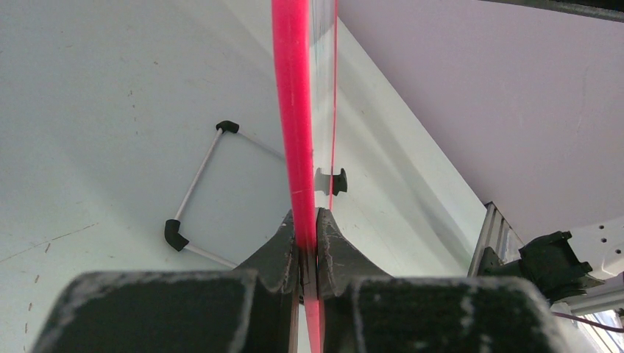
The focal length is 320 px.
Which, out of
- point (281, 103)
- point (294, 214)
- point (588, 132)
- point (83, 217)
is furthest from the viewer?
point (588, 132)

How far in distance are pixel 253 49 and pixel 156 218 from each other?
0.31 metres

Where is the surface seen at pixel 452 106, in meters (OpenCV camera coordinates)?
(0.327, -0.168, 0.749)

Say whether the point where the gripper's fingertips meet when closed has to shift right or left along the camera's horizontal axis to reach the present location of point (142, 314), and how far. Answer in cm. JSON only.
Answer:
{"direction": "left", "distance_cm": 1.6}

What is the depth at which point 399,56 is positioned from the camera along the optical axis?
77.7 centimetres

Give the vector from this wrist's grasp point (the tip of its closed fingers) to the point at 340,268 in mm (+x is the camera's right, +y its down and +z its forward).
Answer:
(8, 4, -71)

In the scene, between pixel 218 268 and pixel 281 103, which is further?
pixel 218 268

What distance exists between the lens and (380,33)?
78.5cm

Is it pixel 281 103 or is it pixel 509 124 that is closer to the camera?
pixel 281 103

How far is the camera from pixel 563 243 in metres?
0.44

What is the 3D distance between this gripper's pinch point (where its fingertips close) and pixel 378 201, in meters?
0.33

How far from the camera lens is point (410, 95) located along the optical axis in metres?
0.79

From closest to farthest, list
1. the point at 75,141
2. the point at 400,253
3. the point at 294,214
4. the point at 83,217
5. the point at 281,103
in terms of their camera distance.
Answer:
the point at 281,103, the point at 294,214, the point at 83,217, the point at 75,141, the point at 400,253

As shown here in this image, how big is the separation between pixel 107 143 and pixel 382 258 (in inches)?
12.64

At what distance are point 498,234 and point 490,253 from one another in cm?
12.9

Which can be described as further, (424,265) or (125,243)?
(424,265)

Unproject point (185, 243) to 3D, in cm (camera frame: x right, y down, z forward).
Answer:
(-10.3, 5.3, 25.2)

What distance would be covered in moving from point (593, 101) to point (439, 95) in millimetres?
286

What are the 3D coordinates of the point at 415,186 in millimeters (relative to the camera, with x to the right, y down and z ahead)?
(182, 17, 570)

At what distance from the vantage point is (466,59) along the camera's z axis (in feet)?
2.30

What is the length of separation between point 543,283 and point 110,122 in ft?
1.86

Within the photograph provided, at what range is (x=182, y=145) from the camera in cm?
30.1

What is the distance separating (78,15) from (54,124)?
14.0cm

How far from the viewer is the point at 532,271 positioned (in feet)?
1.52

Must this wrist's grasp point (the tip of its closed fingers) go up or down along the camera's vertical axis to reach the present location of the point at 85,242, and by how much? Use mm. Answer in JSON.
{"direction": "down", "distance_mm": 25}

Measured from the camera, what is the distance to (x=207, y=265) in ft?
0.84

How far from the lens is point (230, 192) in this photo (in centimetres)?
30.8
